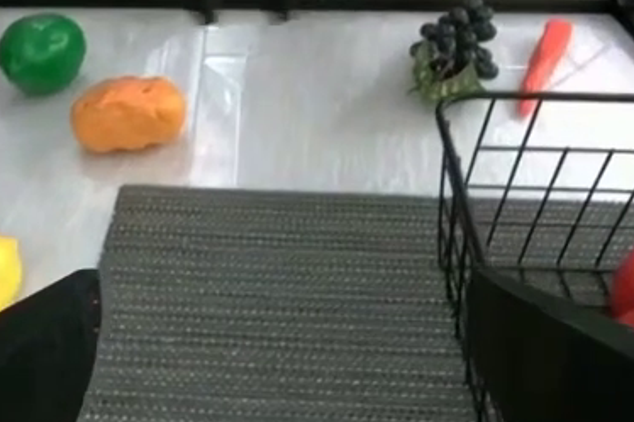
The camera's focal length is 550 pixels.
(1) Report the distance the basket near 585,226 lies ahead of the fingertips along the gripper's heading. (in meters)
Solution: The approach depth from the fingertips to the basket near 585,226 is about 0.235 meters.
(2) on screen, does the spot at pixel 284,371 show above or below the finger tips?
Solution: In the photo, the spot at pixel 284,371 is below the finger tips.
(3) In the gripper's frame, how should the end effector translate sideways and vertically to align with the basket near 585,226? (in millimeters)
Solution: Aligning the claw with the basket near 585,226 in the tool frame takes 219 millimeters right and 85 millimeters down.
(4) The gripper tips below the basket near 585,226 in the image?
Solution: Yes.
